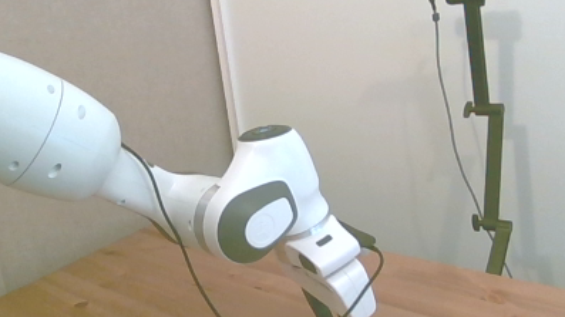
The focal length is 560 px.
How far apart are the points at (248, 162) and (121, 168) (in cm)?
14.5
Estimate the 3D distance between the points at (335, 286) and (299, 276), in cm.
12.8
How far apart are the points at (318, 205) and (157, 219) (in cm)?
20.1
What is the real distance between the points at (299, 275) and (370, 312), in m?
0.13
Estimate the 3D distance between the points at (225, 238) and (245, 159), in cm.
9.6
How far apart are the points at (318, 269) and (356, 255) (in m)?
0.05
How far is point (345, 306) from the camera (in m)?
0.67
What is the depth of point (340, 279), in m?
0.67
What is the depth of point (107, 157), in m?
0.52
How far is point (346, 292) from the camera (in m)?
0.67
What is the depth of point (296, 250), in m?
0.69
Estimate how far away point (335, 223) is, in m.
0.71
